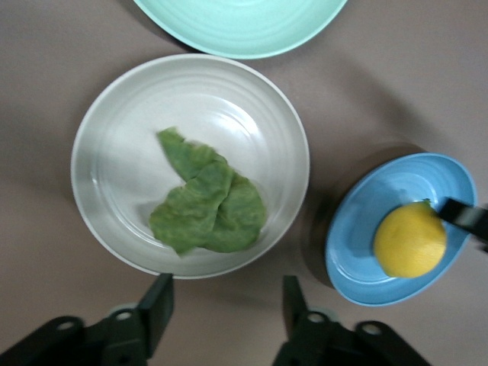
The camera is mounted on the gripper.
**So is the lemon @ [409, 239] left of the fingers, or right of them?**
right

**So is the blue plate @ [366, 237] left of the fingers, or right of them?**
right

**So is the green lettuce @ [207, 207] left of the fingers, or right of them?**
left

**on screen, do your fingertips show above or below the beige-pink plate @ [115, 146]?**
below

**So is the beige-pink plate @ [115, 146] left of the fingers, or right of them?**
left

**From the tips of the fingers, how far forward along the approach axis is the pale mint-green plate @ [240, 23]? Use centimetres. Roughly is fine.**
8 centimetres

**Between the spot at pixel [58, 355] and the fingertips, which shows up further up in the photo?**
the fingertips

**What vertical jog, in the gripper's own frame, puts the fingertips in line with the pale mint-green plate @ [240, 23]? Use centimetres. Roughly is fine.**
18 centimetres up

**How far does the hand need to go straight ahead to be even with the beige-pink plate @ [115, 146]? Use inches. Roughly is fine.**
3 inches

